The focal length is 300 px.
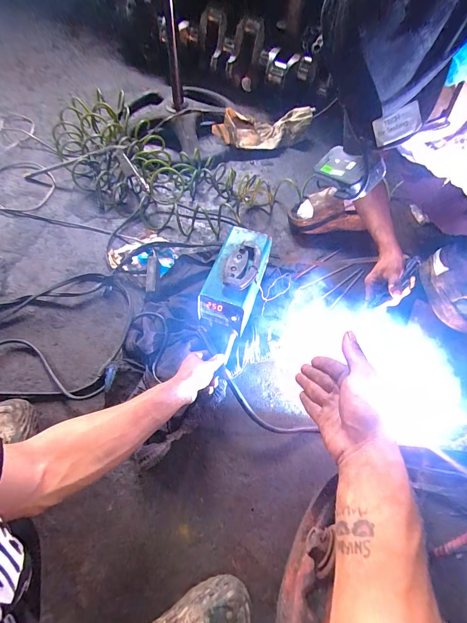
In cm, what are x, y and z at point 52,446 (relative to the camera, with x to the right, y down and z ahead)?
(-21.7, 16.2, 36.1)

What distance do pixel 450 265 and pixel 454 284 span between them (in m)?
0.060

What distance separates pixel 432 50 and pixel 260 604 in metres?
0.760

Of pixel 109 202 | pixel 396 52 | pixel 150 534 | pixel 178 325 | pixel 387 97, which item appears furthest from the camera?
pixel 109 202

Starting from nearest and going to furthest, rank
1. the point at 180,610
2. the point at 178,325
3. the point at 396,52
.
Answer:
the point at 396,52 → the point at 180,610 → the point at 178,325

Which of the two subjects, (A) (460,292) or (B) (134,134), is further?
(B) (134,134)

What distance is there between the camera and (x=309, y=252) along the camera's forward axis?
87.9 cm

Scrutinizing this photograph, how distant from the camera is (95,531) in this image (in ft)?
1.762

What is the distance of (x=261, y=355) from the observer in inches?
27.75

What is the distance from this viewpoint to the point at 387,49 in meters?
0.300

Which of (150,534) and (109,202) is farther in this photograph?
(109,202)

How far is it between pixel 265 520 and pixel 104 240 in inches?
31.57

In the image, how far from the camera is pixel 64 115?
1068 mm

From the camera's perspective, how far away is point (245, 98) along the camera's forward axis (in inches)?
49.30

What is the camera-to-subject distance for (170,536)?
53.9cm

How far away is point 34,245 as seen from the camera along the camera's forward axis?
84.6 centimetres

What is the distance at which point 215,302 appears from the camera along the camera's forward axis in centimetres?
62.7

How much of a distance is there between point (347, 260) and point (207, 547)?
0.737 metres

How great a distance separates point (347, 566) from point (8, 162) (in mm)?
1363

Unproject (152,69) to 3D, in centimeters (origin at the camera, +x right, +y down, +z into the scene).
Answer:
(-38.0, -114.1, 141.7)

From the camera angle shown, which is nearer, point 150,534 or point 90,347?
point 150,534

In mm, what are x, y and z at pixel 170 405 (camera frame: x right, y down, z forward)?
(-100, 150, 482)

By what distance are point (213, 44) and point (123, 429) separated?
5.243 feet
